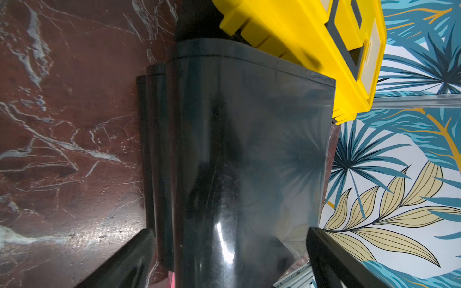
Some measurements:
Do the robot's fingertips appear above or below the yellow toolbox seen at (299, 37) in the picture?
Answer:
below
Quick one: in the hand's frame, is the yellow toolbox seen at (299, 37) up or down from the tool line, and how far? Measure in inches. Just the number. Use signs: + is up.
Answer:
4.1
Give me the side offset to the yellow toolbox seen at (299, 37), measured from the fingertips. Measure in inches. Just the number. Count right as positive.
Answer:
2.7
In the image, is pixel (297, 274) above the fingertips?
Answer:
no
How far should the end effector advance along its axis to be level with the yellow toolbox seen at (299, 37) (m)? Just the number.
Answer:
0.124
